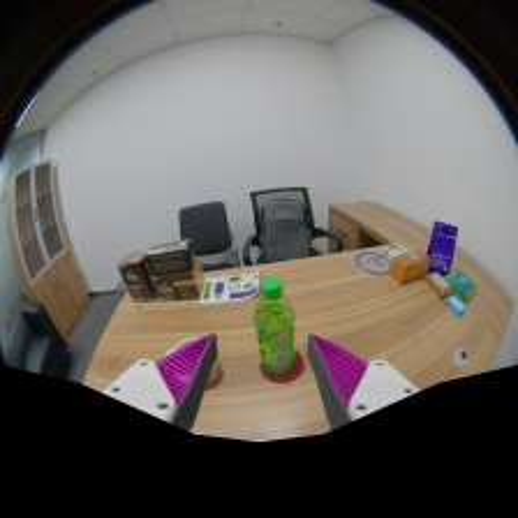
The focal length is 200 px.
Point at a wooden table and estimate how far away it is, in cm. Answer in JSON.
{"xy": [348, 301], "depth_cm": 50.1}
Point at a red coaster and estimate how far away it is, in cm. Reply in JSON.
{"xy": [290, 375], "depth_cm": 33.2}
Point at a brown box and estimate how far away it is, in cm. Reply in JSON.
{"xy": [410, 269], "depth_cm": 48.9}
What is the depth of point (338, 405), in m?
0.066
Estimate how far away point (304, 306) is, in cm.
51.0
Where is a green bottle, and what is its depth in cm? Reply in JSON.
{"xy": [276, 329], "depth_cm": 27.5}
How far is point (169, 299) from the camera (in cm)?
57.4
